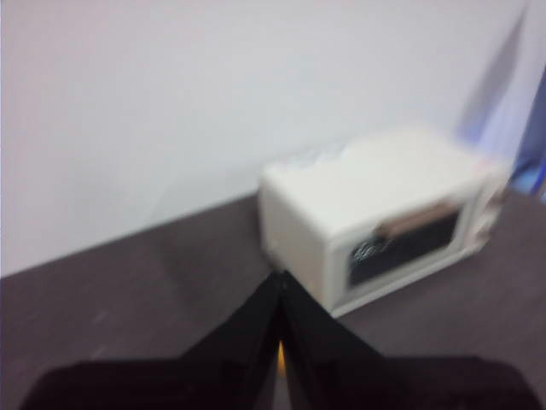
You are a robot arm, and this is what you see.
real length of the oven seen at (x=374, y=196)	41.5 centimetres
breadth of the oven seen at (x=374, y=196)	27.8 centimetres
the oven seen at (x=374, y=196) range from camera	57.3 centimetres
